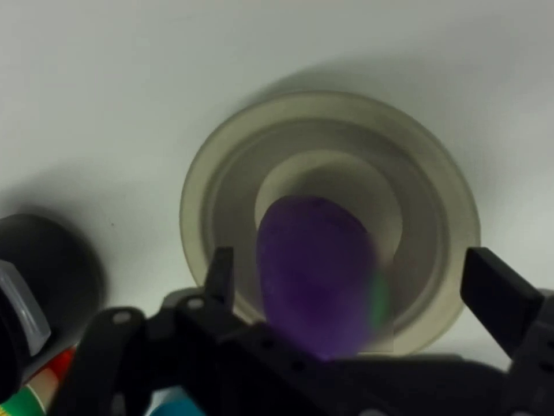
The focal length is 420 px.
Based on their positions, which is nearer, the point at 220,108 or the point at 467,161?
the point at 467,161

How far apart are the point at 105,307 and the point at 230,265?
8.98 inches

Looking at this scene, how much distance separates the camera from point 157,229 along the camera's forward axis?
294mm

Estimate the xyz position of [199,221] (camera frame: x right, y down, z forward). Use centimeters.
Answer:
(-4.4, 0.7, 23.7)

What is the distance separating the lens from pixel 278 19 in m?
0.229

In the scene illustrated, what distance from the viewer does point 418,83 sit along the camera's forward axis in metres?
0.221

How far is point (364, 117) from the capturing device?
20.7 cm

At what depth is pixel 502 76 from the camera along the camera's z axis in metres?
0.209

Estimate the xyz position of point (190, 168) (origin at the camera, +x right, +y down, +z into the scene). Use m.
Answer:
(-0.047, -0.021, 0.226)

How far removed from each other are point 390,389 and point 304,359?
18 millimetres

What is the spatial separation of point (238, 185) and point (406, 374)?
0.549ft

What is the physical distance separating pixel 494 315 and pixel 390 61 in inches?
5.42

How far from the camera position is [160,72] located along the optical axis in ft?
0.844

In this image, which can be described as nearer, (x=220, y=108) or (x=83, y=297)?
(x=220, y=108)

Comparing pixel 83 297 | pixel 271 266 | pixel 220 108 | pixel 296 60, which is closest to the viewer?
pixel 271 266

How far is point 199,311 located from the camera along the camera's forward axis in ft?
0.366

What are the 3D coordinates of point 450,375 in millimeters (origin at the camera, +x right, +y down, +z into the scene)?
(37, 36, 92)

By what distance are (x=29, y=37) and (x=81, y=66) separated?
0.137ft

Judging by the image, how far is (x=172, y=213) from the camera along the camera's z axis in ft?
0.940

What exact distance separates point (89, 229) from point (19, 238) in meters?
0.049

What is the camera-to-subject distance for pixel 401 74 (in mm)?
221

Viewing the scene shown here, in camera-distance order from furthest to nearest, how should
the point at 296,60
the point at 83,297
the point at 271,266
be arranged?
1. the point at 83,297
2. the point at 296,60
3. the point at 271,266

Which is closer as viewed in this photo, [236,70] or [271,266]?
[271,266]
